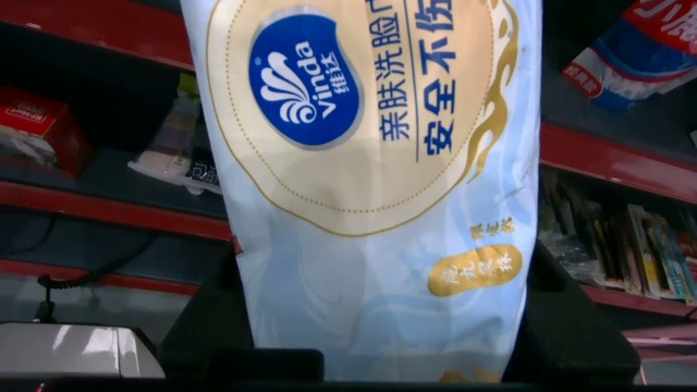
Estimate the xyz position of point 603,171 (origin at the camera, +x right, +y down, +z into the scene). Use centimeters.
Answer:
(29.2, -2.8, 40.4)

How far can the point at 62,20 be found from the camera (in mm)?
275

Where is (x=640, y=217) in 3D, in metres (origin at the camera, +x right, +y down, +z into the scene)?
(0.787, 0.056, 0.950)

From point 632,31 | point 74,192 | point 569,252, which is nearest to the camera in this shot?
point 632,31

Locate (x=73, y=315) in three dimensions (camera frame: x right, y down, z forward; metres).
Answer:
(-0.720, 0.314, 0.942)

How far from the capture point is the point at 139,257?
0.965 m

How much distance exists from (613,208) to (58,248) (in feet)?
4.806

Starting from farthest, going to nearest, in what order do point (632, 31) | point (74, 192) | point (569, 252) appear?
point (569, 252), point (74, 192), point (632, 31)

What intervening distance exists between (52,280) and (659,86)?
49.58 inches

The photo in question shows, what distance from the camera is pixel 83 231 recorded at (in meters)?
0.943

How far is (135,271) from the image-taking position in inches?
37.52

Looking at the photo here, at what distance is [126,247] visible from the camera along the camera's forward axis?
956 mm

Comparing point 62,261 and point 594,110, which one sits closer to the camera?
point 594,110

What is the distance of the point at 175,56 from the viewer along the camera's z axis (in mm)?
294

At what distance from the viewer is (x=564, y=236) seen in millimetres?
805

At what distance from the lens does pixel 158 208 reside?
2.071 ft

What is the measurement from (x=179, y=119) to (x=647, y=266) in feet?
3.714

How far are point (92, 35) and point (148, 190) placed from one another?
401mm

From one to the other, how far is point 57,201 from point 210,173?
26.4 cm

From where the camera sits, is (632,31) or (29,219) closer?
(632,31)

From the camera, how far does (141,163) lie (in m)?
0.630

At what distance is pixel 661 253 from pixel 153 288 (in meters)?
1.355

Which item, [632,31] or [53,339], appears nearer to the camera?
[632,31]
